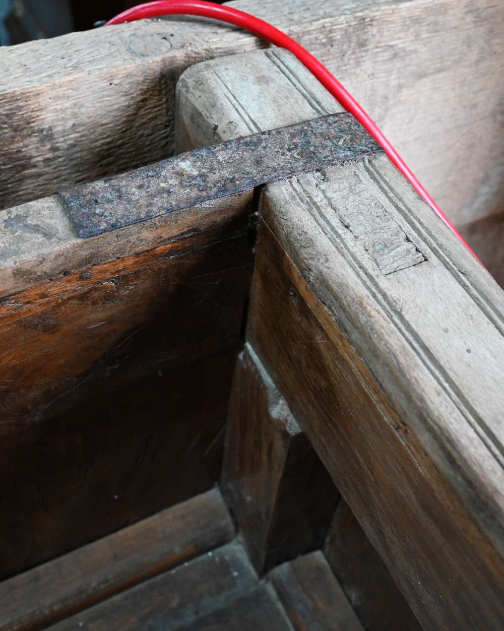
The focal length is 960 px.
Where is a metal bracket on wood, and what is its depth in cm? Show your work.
Position in the image: (215, 173)
Edge pixels: (69, 214), (365, 130)
Size in pixels = √((365 − 69)² + (214 − 130)²) = 308 px
True size ≈ 23.0 cm
Depth = focal length × true size ÷ size in pixels = 960 × 23.0 ÷ 308 = 71.7 cm
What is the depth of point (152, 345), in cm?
80.3
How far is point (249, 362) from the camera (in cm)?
85.0
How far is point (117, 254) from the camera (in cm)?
70.3
